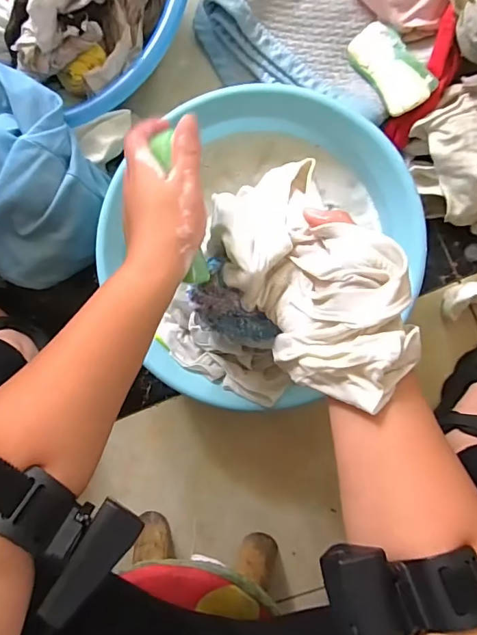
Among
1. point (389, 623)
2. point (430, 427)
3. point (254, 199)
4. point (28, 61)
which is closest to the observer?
point (389, 623)

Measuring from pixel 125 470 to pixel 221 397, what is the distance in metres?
0.22

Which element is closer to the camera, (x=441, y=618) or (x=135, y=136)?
(x=441, y=618)

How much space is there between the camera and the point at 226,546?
641 millimetres

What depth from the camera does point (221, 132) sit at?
525mm

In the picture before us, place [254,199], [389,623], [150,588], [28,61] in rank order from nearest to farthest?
[389,623] → [254,199] → [150,588] → [28,61]

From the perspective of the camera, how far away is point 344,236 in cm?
30.6

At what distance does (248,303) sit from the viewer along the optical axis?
0.35 metres

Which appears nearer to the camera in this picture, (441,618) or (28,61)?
(441,618)

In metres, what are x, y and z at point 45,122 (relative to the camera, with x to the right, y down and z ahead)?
(-0.212, -0.214, 0.467)

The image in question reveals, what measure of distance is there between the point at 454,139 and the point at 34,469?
1.726 ft

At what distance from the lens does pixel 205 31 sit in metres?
0.59

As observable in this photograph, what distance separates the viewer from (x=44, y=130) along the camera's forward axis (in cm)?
46.4

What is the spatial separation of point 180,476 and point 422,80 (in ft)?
1.90

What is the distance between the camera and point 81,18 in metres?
0.47

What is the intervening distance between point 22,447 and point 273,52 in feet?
1.82

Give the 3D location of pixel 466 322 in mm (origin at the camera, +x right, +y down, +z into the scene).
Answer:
(291, 7, 621)

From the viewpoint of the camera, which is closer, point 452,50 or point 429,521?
point 429,521

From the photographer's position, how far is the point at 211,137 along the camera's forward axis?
0.53m

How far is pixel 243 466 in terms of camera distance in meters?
0.63

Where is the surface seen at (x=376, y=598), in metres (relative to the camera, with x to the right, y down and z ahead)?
(0.073, 0.153, 0.255)

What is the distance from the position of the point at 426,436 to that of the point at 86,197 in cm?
41.2

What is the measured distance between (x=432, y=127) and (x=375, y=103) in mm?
71
